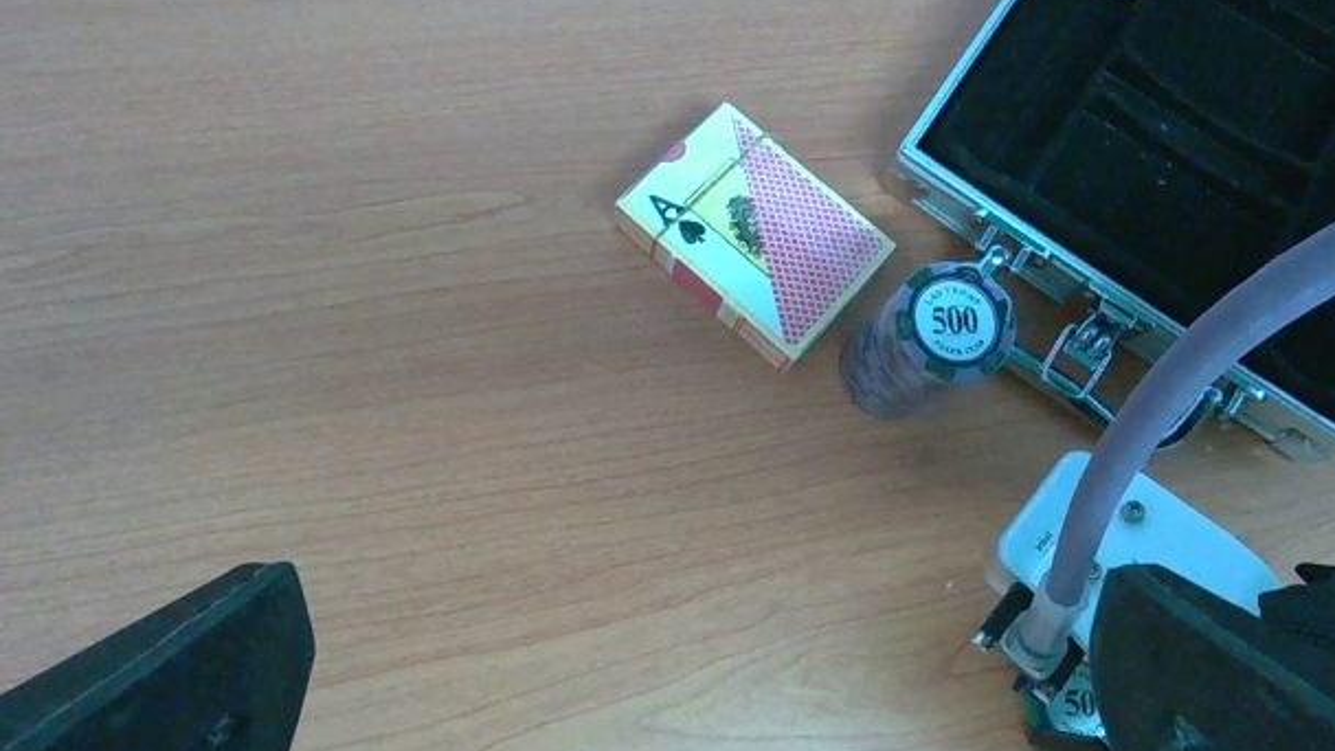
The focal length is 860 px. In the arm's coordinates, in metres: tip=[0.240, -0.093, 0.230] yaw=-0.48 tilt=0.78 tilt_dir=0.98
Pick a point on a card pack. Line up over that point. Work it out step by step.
Card pack: at (754, 233)
Where the gripper would land: (631, 613)
Gap right in the picture ≈ 0.042 m
Gap up in the picture ≈ 0.137 m
Picture right, in the arm's axes = (cos(yaw), sin(yaw)) = (cos(-0.48), sin(-0.48)) = (0.887, -0.462)
Picture up, in the arm's axes = (-sin(yaw), cos(yaw)) = (0.462, 0.887)
Move = gap right × picture right + gap up × picture up = 0.042 × (0.887, -0.462) + 0.137 × (0.462, 0.887) = (0.101, 0.102) m
New position = tip + move = (0.240, -0.093) + (0.101, 0.102) = (0.341, 0.009) m
Length of the move = √(0.101² + 0.102²) = 0.144 m
Lined up before moving (within 0.02 m)? 0.144 ≥ 0.02, so no
